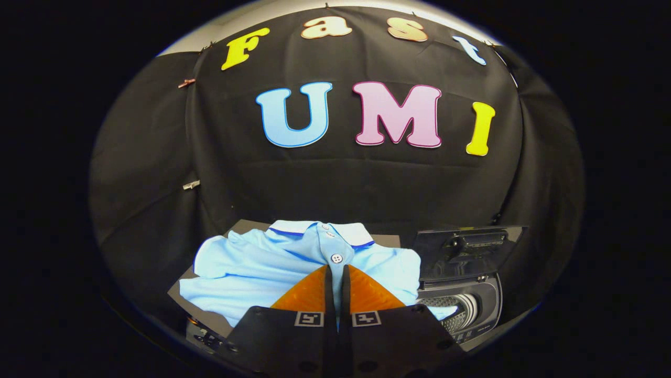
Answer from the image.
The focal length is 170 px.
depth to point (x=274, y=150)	694 millimeters
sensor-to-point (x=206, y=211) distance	766 millimeters
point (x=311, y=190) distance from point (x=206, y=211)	682 millimeters
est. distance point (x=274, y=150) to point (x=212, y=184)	469 millimeters
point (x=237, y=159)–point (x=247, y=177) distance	123 millimeters
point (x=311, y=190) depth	785 millimeters
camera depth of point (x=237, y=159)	721 millimeters
